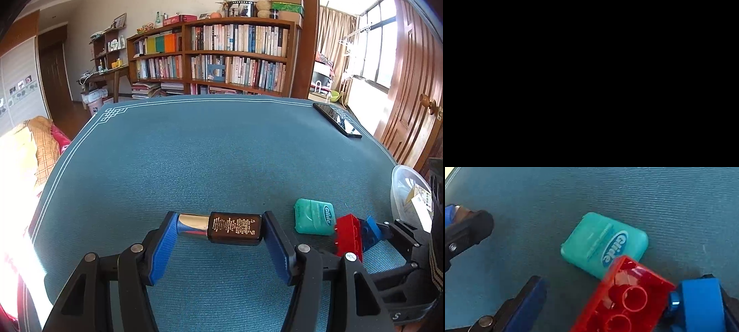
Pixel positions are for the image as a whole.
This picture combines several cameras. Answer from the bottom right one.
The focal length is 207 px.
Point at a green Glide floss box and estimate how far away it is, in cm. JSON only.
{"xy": [604, 244], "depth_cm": 12.7}
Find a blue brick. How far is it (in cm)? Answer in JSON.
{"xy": [698, 314], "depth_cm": 7.8}
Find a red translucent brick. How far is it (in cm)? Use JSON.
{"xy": [615, 321], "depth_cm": 8.8}
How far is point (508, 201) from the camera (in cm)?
20.2
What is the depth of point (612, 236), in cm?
13.0
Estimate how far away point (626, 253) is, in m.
0.123
